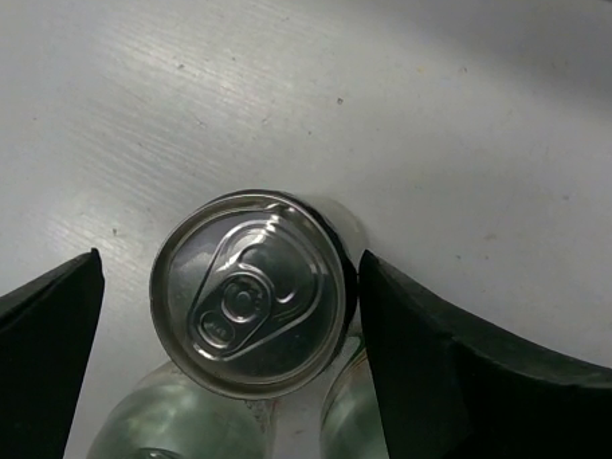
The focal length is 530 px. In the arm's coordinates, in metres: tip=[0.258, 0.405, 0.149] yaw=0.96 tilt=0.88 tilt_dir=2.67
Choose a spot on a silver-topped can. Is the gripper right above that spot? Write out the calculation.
Silver-topped can: at (252, 282)
Spot straight below the gripper: (228, 268)
Gap right in the picture ≈ 0.009 m
Gap up in the picture ≈ -0.002 m
Picture right, in the arm's axes = (cos(yaw), sin(yaw)) = (cos(0.96), sin(0.96)) = (0.574, 0.819)
Picture up, in the arm's axes = (-sin(yaw), cos(yaw)) = (-0.819, 0.574)
Move = gap right * picture right + gap up * picture up = 0.009 * (0.574, 0.819) + (-0.002) * (-0.819, 0.574) = (0.007, 0.006) m
New position = tip + move = (0.258, 0.405) + (0.007, 0.006) = (0.265, 0.411) m
Length of the move = sqrt(0.007^2 + 0.006^2) = 0.009 m
Lined up (within 0.02 m)? 0.009 < 0.02, so yes
